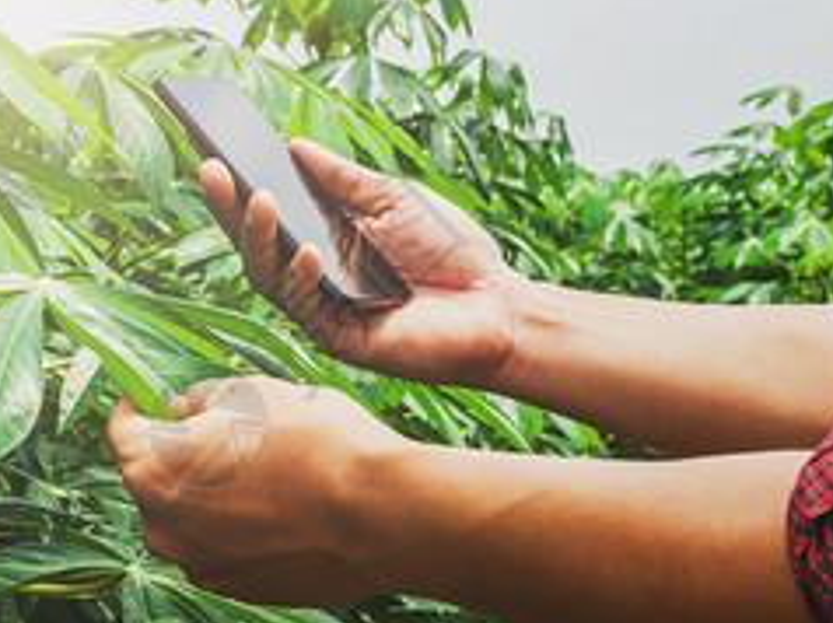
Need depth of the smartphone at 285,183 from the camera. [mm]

866

